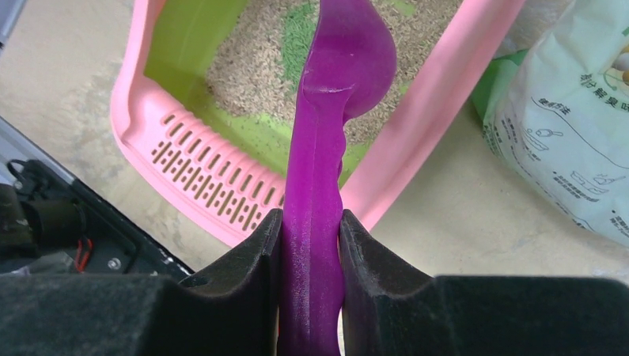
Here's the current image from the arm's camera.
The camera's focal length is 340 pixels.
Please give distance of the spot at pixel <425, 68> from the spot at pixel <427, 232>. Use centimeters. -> 19.1 cm
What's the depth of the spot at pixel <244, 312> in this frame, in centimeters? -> 6.0 cm
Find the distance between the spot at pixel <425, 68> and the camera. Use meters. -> 0.213 m
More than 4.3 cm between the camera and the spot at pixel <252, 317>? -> Yes
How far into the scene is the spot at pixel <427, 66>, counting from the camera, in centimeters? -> 21.2 cm
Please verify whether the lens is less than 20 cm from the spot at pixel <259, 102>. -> No
